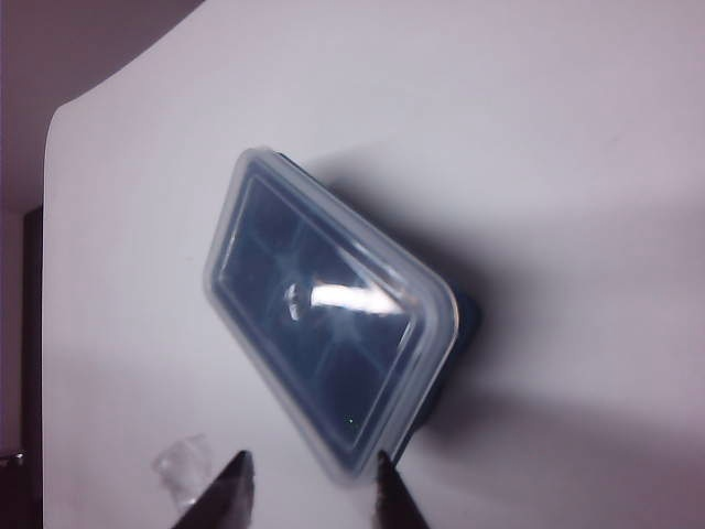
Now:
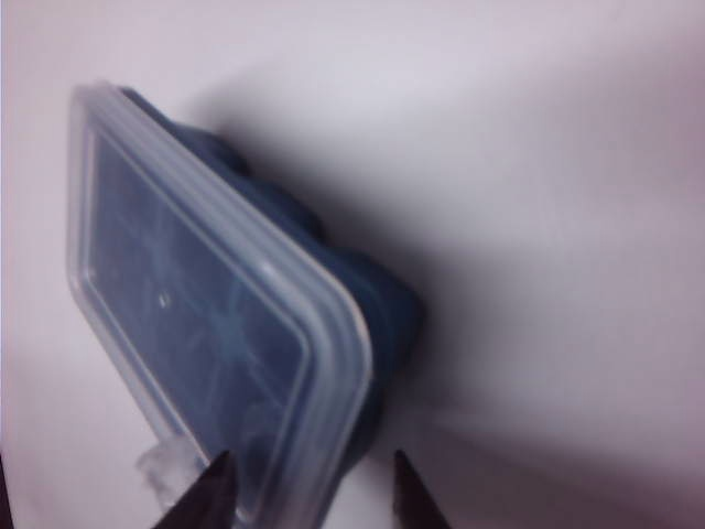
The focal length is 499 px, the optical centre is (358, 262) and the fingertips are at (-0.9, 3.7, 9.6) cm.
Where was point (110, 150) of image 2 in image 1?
[263, 190]
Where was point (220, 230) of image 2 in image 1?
[352, 241]
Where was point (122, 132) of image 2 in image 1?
[279, 175]
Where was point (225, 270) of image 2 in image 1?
[349, 271]
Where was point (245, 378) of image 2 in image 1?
[352, 351]
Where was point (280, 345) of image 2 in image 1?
[388, 325]
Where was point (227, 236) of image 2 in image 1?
[357, 245]
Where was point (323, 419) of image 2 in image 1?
[416, 374]
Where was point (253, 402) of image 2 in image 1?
[358, 367]
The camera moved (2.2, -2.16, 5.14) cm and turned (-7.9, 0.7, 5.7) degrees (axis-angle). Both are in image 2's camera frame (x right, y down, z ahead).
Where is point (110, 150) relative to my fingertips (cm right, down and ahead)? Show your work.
In image 1: (263, 190)
Lens distortion: small
Without the rotation = (263, 190) rotated by (7.9, -0.7, -5.7) degrees = (243, 128)
Shift in x = 243 − 110 = 133 px
Pixels from centre = 243 − 358 = -115 px
Depth = (focal length × move right − pixels from centre × move ahead) / shift = (499 × 2.2 − (-115) × 5.14) / 133 = (1097.8 − (-591.1)) / 133 = 1688.9 / 133 = 12.7 cm
Right of the camera = (x − centre x) × depth / focal length = (110 − 358) × 12.7 / 499 = -6.3 cm
Down from the camera = (y − centre y) × depth / focal length = (150 − 262) × 12.7 / 499 = -2.9 cm
Offset = (right, down, depth) − fingertips = (-6.3, -2.9, 12.7) − (-0.9, 3.7, 9.6) = (-5.4, -6.6, 3.1) cm
Between the fingers? no
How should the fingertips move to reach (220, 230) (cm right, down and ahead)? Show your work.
In image 1: (352, 241)
Lens distortion: small
Without the rotation = (352, 241) rotated by (7.9, -0.7, -5.7) degrees = (340, 172)
Shift in x = 340 − 220 = 120 px
Pixels from centre = 340 − 358 = -18 px
Depth = (focal length × move right − pixels from centre × move ahead) / shift = (499 × 2.2 − (-18) × 5.14) / 120 = (1097.8 − (-92.52)) / 120 = 1190.32 / 120 = 9.9 cm
Right of the camera = (x − centre x) × depth / focal length = (220 − 358) × 9.9 / 499 = -2.7 cm
Down from the camera = (y − centre y) × depth / focal length = (230 − 262) × 9.9 / 499 = -0.6 cm
Offset = (right, down, depth) − fingertips = (-2.7, -0.6, 9.9) − (-0.9, 3.7, 9.6) = (-1.8, -4.3, 0.3) cm
Between the fingers? no
